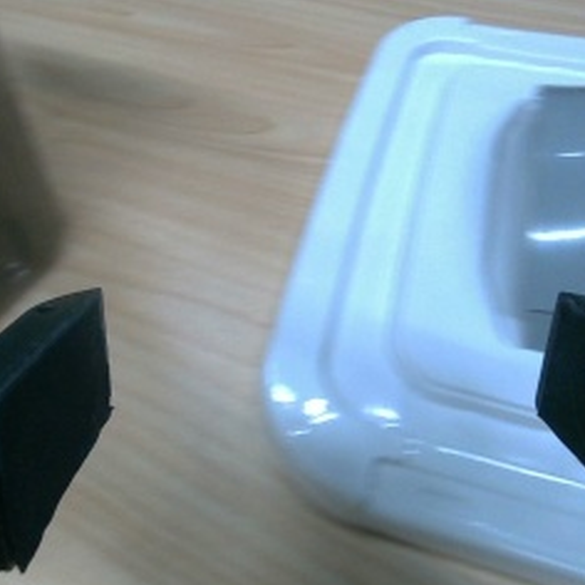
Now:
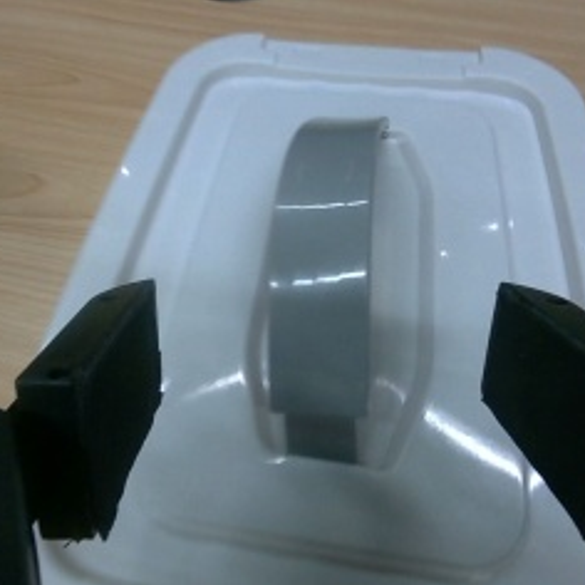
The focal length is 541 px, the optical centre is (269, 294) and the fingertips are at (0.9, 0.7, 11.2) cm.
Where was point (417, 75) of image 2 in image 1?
out of view
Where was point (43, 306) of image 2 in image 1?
[286, 220]
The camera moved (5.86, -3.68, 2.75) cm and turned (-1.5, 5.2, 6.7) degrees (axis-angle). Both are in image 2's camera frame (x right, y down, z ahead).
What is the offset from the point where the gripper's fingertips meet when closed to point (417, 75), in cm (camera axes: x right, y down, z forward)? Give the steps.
Same point in image 1: out of view, so can't triangulate
Depth by eye ~ 23.2 cm
Right of the camera = (x - centre x) * depth / focal length = (417 - 269) * 23.2 / 541 = 6.3 cm
Down from the camera = (y - centre y) * depth / focal length = (75 - 294) * 23.2 / 541 = -9.4 cm
Offset = (right, down, depth) - fingertips = (6.3, -9.4, 23.2) - (0.9, 0.7, 11.2) = (5.4, -10.1, 12.0) cm
Between the fingers? no
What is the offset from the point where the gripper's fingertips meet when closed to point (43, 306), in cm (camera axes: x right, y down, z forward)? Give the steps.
Same point in image 1: (286, 220)
Lens distortion: small
Corrected for the turn = (286, 220) rotated by (1.5, -5.2, -6.7) degrees = (227, 207)
Disparity in x = 227 - 43 = 184 px
Pixels from centre = 227 - 269 = -42 px
Depth = (focal length * move right - pixels from centre * move ahead) / disparity = (541 * 5.86 - (-42) * 2.75) / 184 = (3170.26 - (-115.5)) / 184 = 3285.76 / 184 = 17.9 cm
Right of the camera = (x - centre x) * depth / focal length = (43 - 269) * 17.9 / 541 = -7.5 cm
Down from the camera = (y - centre y) * depth / focal length = (306 - 294) * 17.9 / 541 = 0.4 cm
Offset = (right, down, depth) - fingertips = (-7.5, 0.4, 17.9) - (0.9, 0.7, 11.2) = (-8.4, -0.3, 6.7) cm
Between the fingers? no
